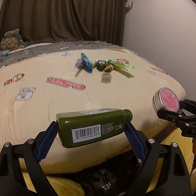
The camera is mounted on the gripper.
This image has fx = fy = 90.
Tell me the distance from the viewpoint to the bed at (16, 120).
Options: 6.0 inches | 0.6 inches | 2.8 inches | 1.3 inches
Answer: 6.0 inches
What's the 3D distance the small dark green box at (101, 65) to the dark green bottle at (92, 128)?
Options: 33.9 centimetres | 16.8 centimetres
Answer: 33.9 centimetres
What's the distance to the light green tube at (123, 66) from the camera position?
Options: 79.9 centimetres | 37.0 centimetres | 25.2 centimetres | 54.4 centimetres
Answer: 37.0 centimetres
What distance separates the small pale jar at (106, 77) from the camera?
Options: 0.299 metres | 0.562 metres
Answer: 0.299 metres
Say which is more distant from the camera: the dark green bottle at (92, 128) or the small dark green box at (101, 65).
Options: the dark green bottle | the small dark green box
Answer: the small dark green box
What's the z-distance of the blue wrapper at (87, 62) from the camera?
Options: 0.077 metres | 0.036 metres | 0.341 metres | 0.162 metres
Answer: 0.341 metres
